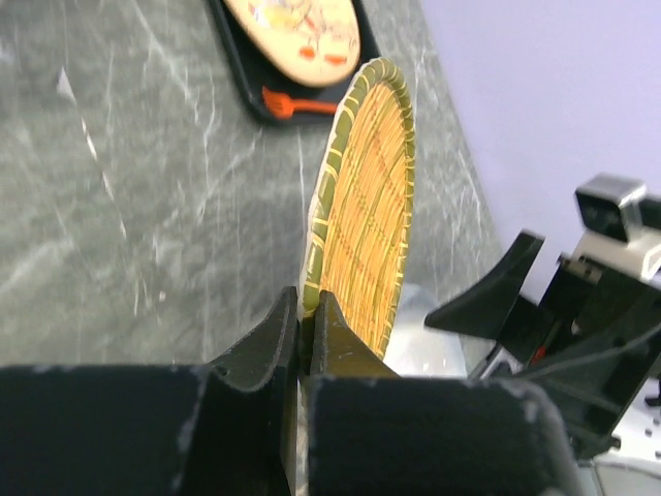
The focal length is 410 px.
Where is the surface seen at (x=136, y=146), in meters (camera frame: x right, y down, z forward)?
(-0.148, -0.080, 0.309)

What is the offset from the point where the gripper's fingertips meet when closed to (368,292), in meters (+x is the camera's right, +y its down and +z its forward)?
(0.028, 0.006, 0.075)

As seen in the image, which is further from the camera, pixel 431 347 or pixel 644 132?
pixel 644 132

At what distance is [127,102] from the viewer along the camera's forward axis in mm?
310

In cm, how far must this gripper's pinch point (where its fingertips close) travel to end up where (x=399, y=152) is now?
12.3

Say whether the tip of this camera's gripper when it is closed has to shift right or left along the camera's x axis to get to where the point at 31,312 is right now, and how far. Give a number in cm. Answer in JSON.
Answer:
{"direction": "left", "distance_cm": 17.6}

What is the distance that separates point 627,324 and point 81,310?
0.343m

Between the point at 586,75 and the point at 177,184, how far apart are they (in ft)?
2.047

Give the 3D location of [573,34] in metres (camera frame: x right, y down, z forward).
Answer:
(0.370, -0.326, 0.604)

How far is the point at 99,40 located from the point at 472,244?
552 millimetres

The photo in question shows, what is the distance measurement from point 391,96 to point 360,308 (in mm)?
109

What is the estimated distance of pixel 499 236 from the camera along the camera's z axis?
727mm

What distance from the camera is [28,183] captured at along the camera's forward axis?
25.6 centimetres

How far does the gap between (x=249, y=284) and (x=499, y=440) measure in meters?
0.333

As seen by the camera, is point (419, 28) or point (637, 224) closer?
point (637, 224)

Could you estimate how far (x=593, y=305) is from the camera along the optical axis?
283 millimetres

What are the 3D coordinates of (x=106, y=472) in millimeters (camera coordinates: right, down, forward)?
(-16, 16, 29)

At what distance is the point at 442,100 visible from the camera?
0.681 m

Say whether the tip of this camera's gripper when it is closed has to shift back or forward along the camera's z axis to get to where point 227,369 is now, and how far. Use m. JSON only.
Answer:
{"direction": "back", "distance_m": 0.073}

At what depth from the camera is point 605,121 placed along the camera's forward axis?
60.9 centimetres

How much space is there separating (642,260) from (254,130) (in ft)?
1.092

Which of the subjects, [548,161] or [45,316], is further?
[548,161]

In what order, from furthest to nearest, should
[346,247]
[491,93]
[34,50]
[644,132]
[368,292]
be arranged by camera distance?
[491,93], [644,132], [34,50], [368,292], [346,247]

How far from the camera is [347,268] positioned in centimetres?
19.3

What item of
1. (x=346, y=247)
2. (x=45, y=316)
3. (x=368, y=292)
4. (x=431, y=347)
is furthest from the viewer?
(x=431, y=347)

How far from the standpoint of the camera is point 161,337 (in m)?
0.293

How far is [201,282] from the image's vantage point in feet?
1.059
